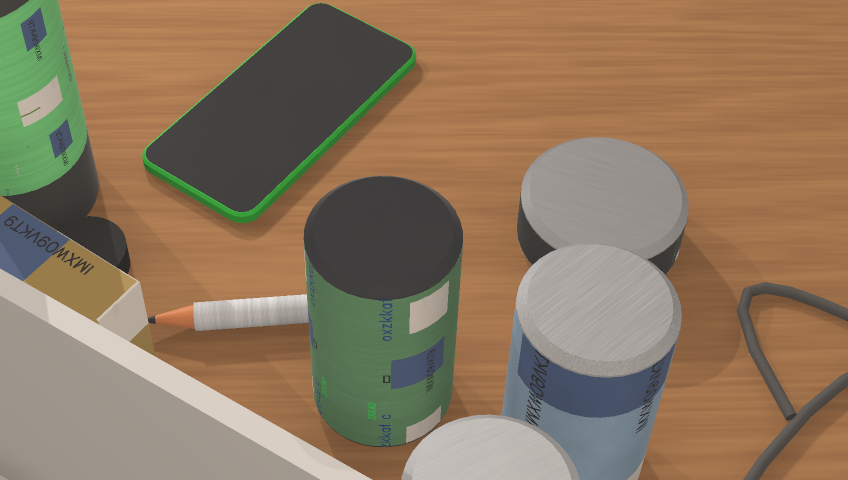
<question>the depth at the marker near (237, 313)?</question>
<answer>692 mm.</answer>
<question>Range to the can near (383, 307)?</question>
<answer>573 mm.</answer>
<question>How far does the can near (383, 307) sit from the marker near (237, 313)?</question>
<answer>141 mm.</answer>
